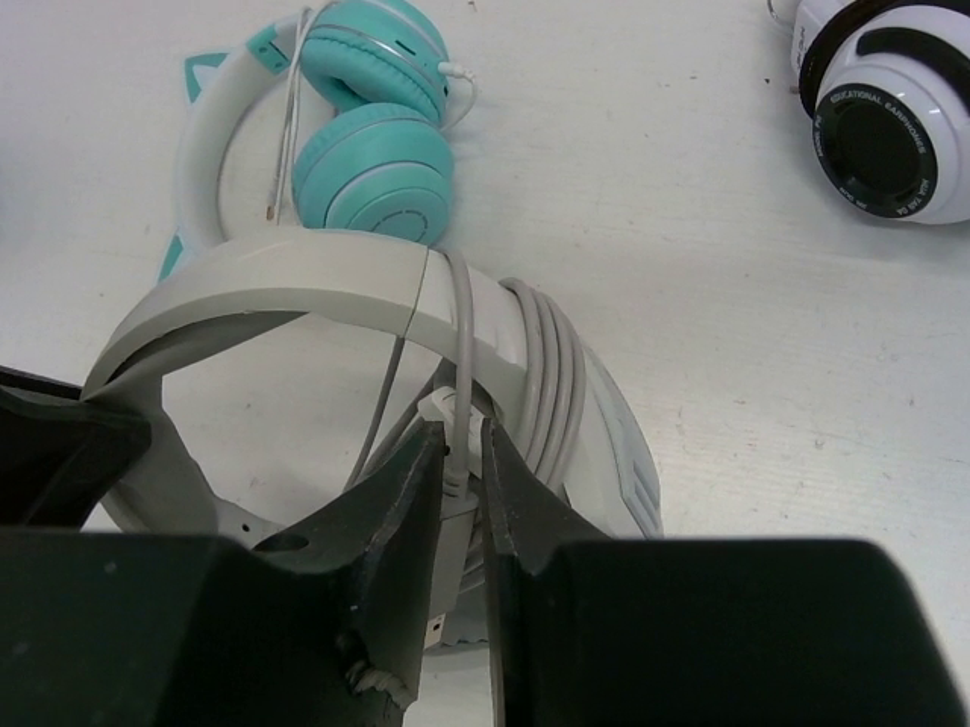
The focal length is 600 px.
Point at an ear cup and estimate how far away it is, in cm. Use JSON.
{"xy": [375, 170], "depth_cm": 28.2}
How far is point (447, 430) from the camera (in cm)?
16.0
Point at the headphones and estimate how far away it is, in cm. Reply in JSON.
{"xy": [881, 67], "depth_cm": 24.1}
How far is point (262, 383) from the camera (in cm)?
35.0
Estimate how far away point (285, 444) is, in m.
0.34
